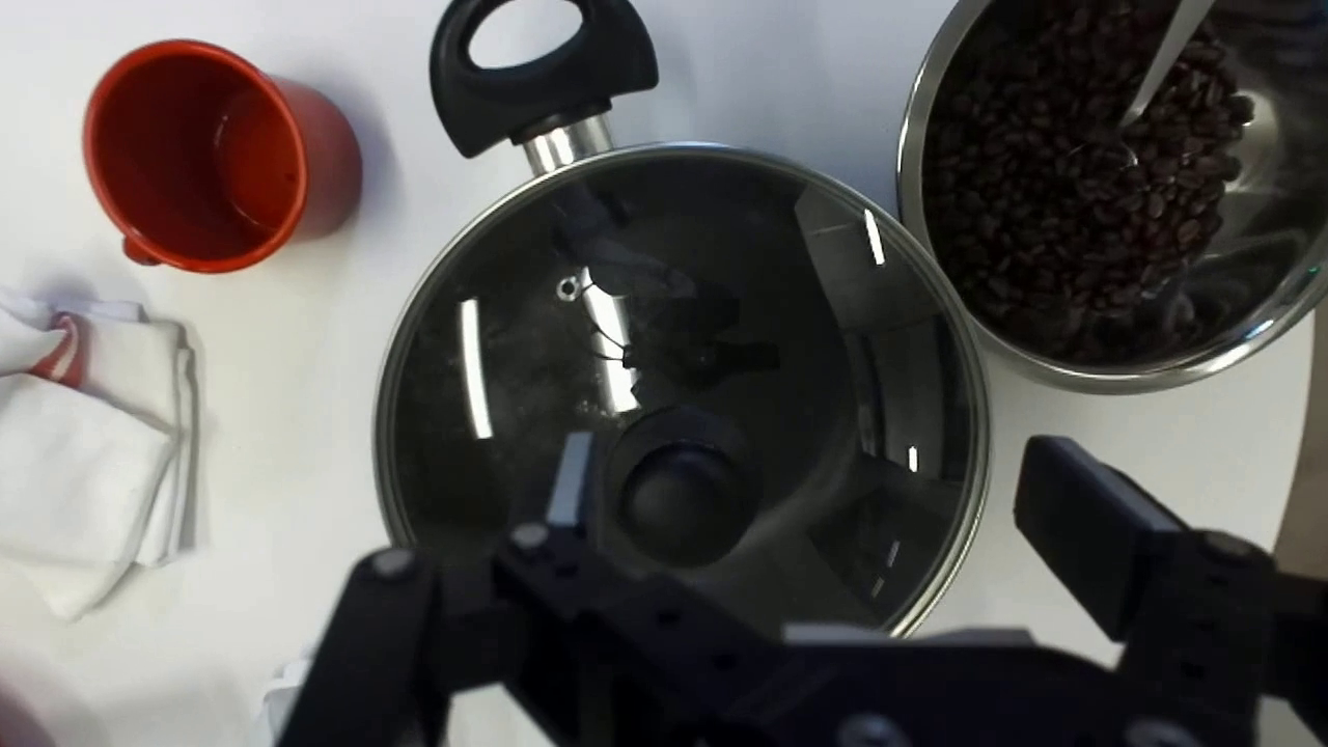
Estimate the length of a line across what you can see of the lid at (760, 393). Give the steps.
Real span ≈ 22.7 cm
Opposite edges: (404, 314), (986, 443)
Span in the image = √((986 - 404)² + (443 - 314)²) = 596 px
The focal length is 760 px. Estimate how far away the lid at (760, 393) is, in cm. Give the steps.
Distance from the camera = focal length × real span / span in the image = 760 × 22.7 / 596 = 28.9 cm
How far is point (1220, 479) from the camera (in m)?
0.424
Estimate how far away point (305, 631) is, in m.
0.453
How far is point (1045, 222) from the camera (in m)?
0.353
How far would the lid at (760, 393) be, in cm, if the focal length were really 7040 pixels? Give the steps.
Distance from the camera = focal length × real span / span in the image = 7040 × 22.7 / 596 = 268.1 cm
